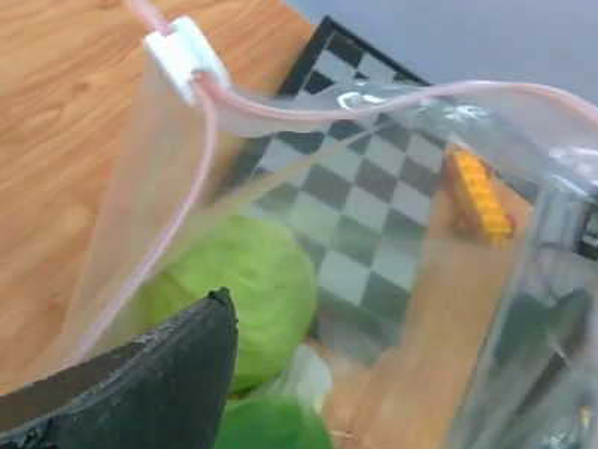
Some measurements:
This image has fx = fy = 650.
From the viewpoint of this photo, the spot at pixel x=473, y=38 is sixty-eight centimetres away.
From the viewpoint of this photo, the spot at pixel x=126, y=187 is forty-seven centimetres away.
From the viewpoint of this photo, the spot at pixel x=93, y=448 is nine centimetres away.
